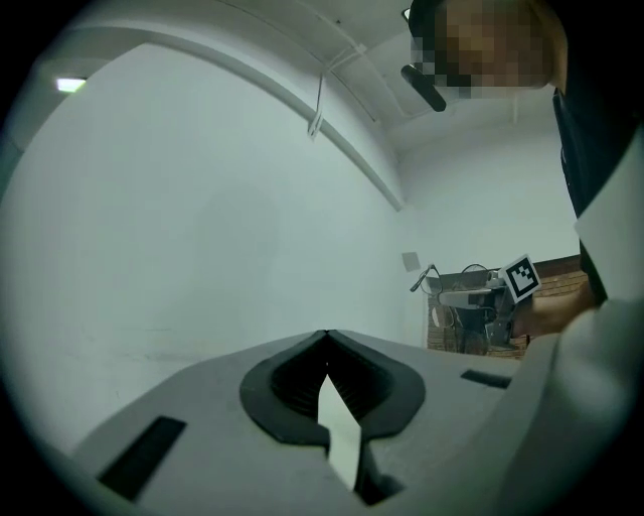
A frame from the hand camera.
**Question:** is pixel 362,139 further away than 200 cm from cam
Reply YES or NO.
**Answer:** NO.

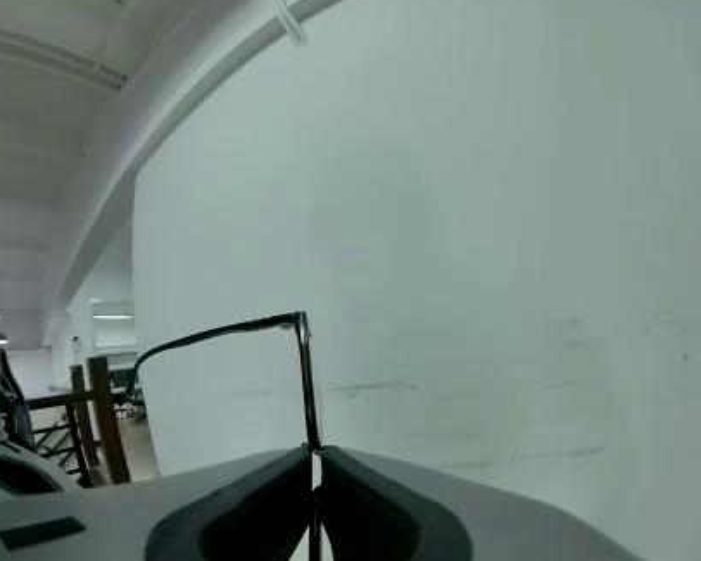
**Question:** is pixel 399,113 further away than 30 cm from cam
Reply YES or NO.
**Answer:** YES.

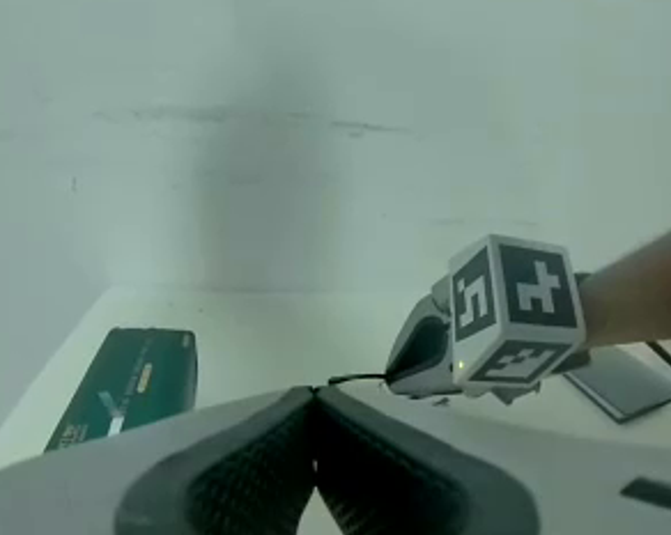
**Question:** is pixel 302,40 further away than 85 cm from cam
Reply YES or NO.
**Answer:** NO.

